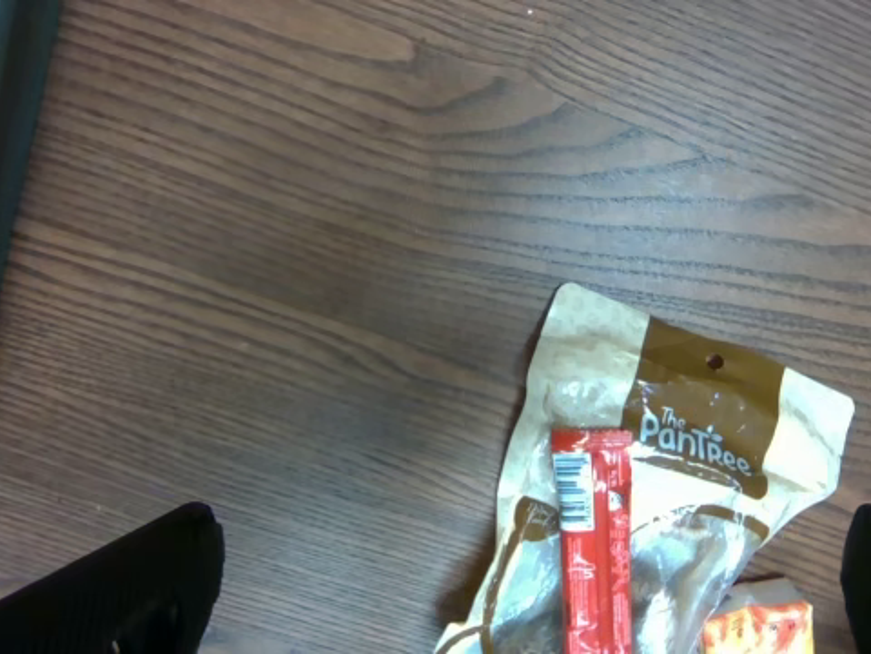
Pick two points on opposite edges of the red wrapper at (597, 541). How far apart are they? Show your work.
Physical span ≈ 2.8 cm
Opposite edges: (561, 541), (628, 541)
Span in the image = 628 - 561 = 67 px
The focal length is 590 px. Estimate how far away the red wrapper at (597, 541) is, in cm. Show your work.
Depth = focal length × physical span / span in the image = 590 × 2.8 / 67 = 24.7 cm
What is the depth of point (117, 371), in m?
0.259
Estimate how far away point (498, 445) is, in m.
0.274
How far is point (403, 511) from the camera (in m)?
0.277
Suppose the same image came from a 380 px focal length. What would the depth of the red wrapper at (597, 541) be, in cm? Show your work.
Depth = focal length × physical span / span in the image = 380 × 2.8 / 67 = 15.9 cm
